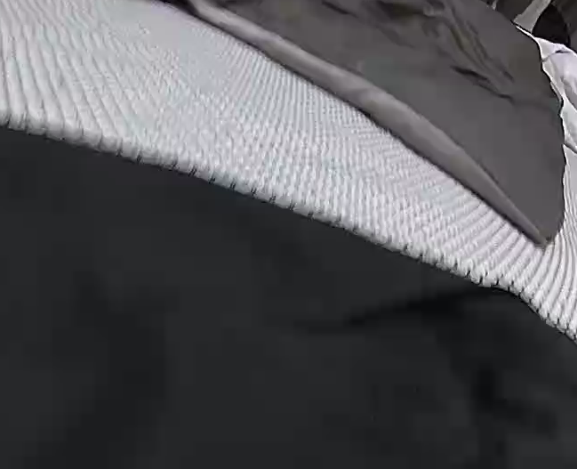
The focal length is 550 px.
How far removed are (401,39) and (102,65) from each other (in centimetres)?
39.3

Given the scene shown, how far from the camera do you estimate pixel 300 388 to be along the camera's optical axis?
15.0cm

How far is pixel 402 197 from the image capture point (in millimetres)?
340

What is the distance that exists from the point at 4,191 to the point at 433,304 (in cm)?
15.7

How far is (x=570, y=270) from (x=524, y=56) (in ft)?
1.921

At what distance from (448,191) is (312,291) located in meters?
0.246

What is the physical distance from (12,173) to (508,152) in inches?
17.01

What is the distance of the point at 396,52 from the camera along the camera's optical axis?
51.9 cm

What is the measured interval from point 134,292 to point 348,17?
0.498 metres

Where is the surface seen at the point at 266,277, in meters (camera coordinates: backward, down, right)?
(-0.180, 0.014, -0.007)

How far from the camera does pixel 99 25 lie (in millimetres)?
405

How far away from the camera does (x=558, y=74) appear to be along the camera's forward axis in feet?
3.958

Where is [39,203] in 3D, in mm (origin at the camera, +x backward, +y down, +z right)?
(-166, -13, -79)

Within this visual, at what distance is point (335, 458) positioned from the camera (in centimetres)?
13.7

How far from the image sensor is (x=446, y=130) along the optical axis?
43.4 cm

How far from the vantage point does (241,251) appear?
0.185 metres

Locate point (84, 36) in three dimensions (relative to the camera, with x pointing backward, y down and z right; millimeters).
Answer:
(-373, -155, -139)

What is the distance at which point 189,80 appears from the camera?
1.171ft
